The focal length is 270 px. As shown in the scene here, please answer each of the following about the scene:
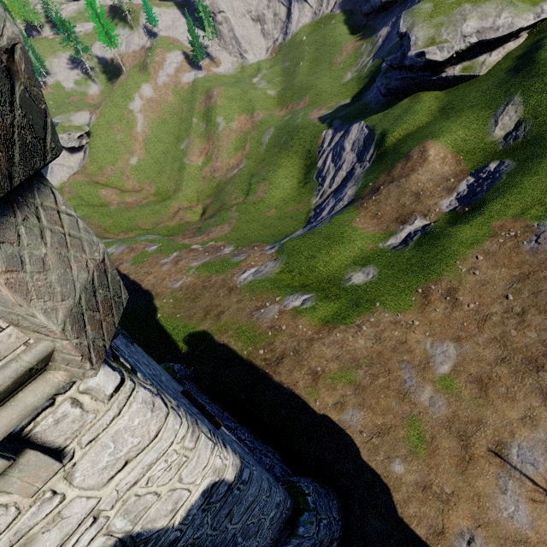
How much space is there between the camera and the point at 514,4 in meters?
25.0

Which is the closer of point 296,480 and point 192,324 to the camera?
point 296,480

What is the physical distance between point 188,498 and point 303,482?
27.2 ft

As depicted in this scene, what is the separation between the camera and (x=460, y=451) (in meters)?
12.2

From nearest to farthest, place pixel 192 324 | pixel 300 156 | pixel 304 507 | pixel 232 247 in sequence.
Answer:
pixel 304 507, pixel 192 324, pixel 232 247, pixel 300 156

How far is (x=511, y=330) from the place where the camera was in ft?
47.8

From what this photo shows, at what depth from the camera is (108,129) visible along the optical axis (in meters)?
59.7

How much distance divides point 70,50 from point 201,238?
7319 cm

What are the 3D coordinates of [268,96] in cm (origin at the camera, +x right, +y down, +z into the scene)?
(-102, -3862, 5956)

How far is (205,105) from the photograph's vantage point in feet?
197

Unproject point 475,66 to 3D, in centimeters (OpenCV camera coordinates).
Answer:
(2039, -2091, 2759)

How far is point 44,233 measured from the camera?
1.83 metres

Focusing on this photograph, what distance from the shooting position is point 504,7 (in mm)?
25156

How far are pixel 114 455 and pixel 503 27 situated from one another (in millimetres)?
40525

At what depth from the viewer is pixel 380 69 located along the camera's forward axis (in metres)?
43.9

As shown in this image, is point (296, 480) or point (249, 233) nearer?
point (296, 480)

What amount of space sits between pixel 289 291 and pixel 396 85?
30085 millimetres

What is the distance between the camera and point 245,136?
2170 inches

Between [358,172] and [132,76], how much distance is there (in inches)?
2417

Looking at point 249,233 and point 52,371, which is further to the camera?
point 249,233

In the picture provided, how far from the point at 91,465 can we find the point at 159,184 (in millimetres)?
61200

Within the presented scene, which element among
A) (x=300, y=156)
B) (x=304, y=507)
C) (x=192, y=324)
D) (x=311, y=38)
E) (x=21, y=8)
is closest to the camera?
(x=304, y=507)

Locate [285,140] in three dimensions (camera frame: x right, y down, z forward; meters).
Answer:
(2.15, -23.05, 47.44)
